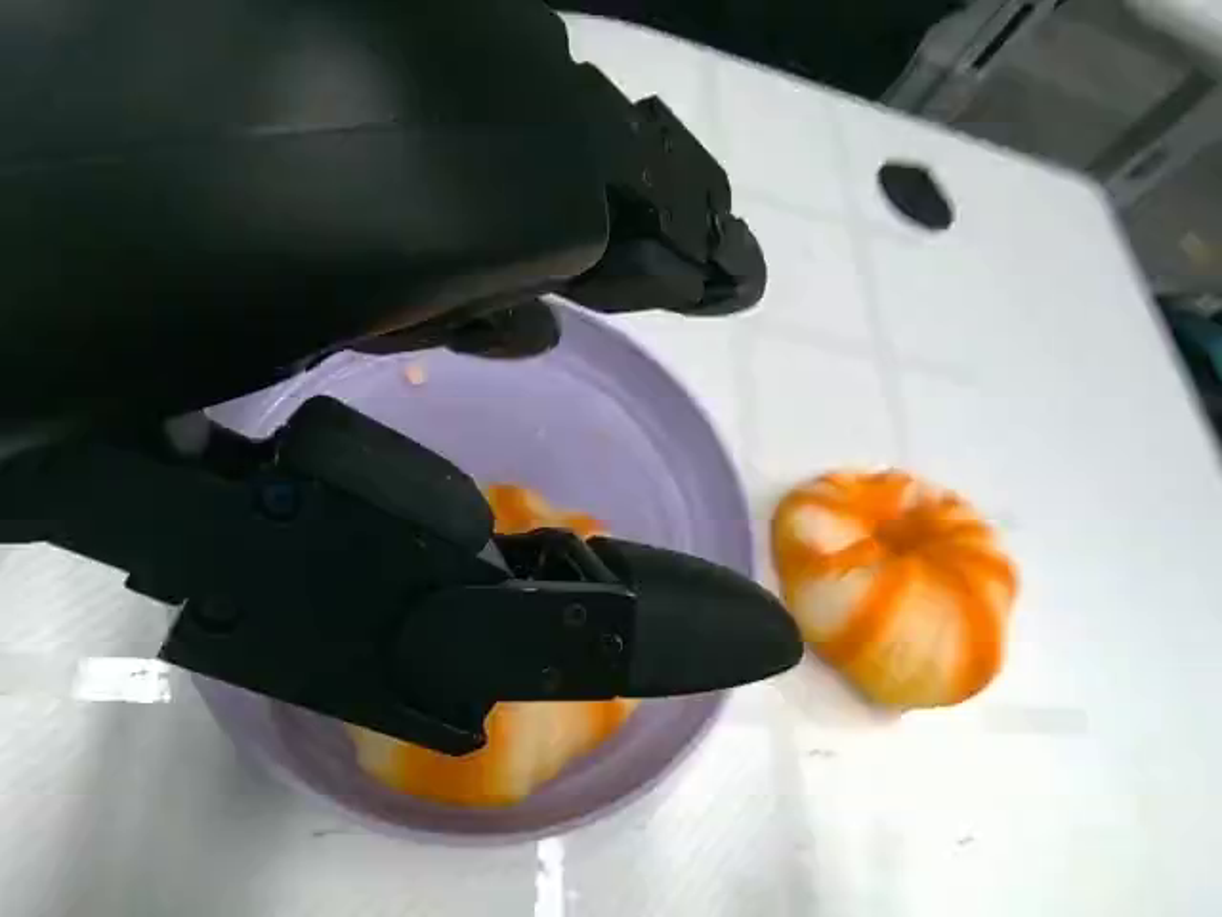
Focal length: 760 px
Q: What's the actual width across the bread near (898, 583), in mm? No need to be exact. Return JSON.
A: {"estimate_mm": 95}
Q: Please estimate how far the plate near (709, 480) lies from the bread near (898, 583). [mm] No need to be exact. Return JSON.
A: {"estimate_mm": 80}
